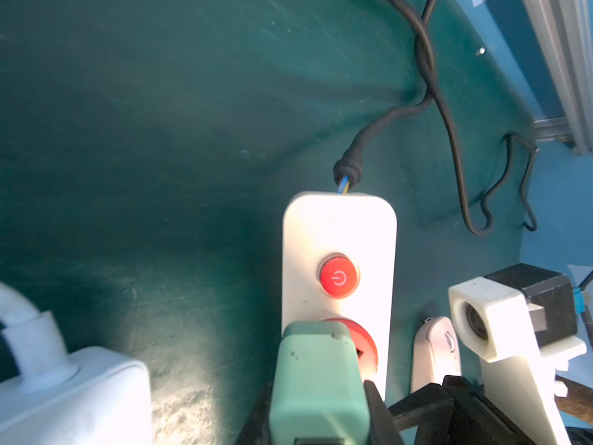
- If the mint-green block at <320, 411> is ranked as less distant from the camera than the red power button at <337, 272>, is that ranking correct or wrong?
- Correct.
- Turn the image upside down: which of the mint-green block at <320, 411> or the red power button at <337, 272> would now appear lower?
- The red power button.
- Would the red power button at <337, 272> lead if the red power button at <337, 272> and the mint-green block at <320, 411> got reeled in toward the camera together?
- No.
